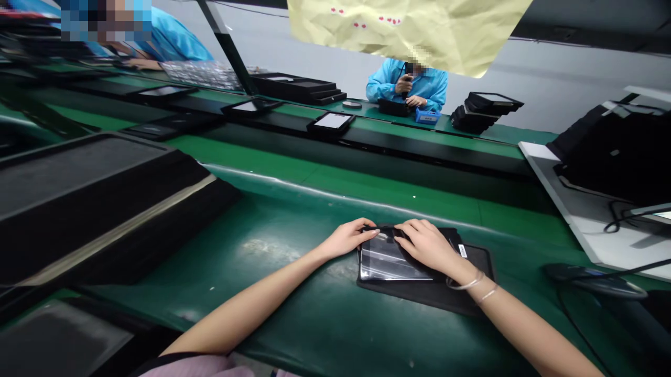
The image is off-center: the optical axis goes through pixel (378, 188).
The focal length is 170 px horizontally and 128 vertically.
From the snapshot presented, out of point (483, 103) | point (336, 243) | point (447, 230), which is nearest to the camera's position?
point (336, 243)

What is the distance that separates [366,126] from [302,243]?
72.0 centimetres

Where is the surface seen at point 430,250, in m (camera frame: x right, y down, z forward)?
(0.084, 0.133, 0.270)

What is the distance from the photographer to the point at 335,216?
39.4 cm

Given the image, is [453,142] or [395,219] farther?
[453,142]

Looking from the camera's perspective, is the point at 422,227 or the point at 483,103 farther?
the point at 483,103

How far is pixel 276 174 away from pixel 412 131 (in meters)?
0.643

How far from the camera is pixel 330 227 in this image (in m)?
0.377

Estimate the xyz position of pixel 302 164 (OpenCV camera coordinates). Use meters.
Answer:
(-0.246, -0.101, 0.532)

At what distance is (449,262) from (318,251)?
0.213 metres

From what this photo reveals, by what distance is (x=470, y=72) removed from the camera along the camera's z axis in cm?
15.1

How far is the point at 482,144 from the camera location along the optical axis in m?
0.791

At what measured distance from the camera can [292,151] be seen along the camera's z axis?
1.891 ft

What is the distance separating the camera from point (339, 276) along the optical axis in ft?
0.992

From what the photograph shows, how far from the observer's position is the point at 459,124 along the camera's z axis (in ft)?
2.789

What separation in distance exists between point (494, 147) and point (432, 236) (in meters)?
0.755

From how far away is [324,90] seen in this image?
94.4 cm

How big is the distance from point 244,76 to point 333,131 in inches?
25.93

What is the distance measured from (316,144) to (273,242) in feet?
1.512

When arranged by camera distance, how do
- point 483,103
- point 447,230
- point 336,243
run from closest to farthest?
point 336,243 < point 447,230 < point 483,103

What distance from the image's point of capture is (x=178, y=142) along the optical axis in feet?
1.777

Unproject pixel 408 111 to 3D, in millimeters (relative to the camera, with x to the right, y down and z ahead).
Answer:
(163, -565, 921)

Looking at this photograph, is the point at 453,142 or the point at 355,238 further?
the point at 453,142
